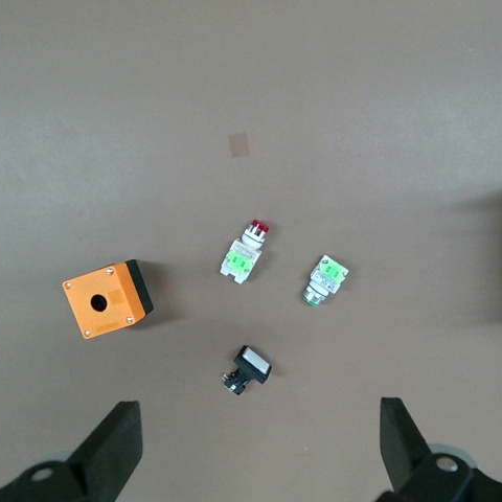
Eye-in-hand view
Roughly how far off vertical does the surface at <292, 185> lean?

90°

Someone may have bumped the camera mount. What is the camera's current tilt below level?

79°

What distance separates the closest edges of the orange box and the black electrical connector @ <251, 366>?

0.129 metres

